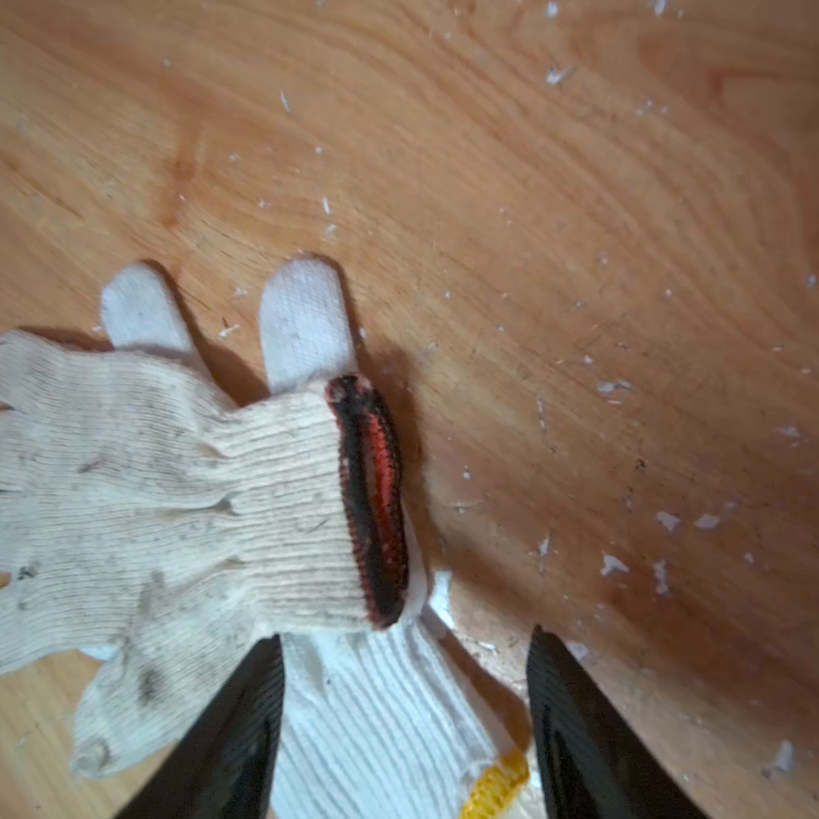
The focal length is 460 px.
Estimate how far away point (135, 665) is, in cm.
15.3
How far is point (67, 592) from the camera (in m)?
0.170
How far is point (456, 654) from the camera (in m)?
0.128
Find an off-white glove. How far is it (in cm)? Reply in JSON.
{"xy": [184, 524], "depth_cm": 15.1}
